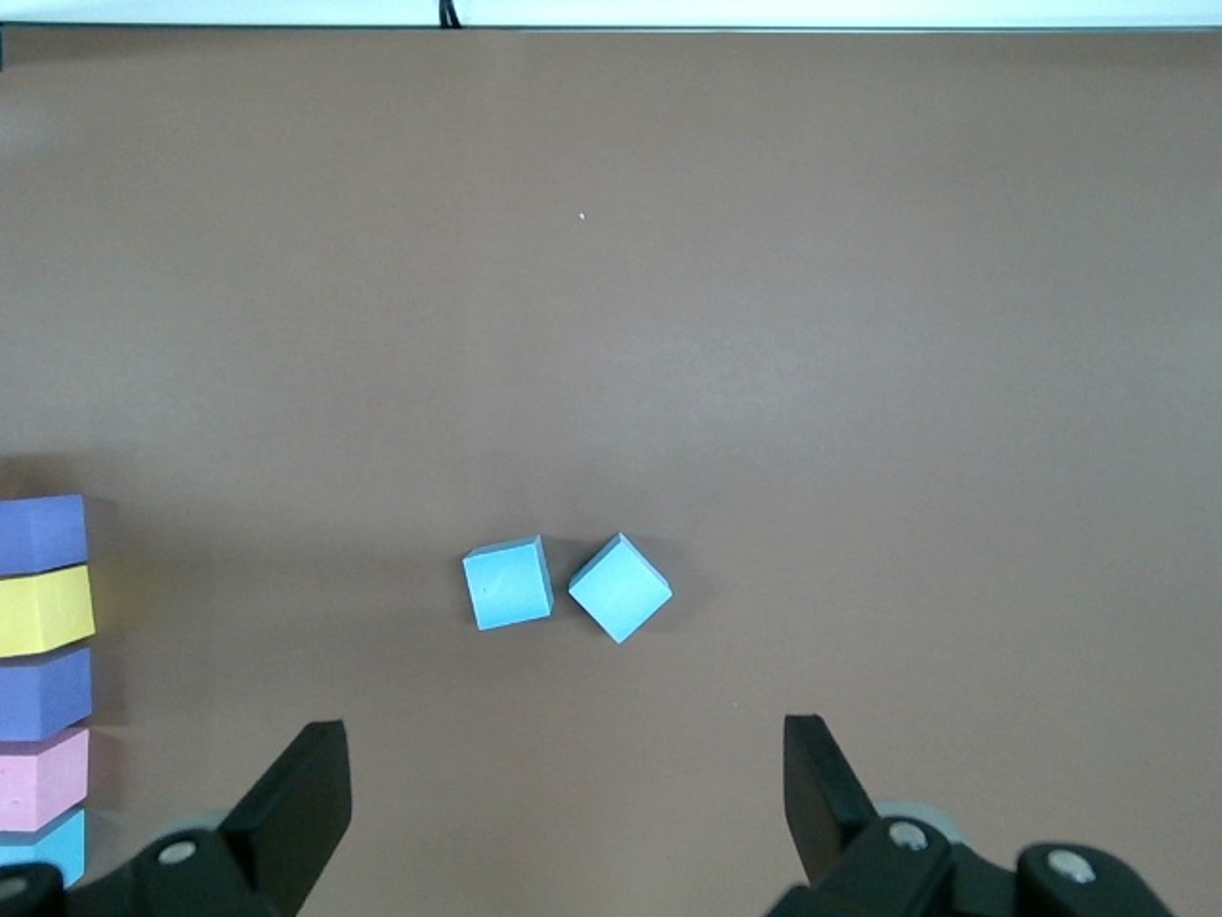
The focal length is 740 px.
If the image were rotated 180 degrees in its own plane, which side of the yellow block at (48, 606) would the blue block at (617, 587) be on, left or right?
left
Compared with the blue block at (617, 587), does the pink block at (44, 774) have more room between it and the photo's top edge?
yes
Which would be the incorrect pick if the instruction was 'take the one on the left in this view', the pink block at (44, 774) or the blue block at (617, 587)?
the blue block
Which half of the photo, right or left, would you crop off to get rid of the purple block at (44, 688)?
left
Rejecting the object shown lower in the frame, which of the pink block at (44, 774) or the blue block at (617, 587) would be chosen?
the blue block
